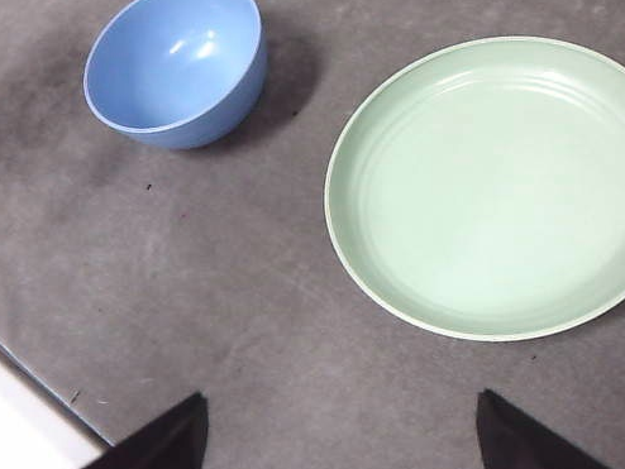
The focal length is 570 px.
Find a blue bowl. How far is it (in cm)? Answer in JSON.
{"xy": [175, 70], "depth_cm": 45.6}
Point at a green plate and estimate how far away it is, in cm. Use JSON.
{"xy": [506, 177], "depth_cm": 35.0}
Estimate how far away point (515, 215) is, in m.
0.340
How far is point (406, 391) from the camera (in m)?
0.321
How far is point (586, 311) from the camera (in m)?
0.295
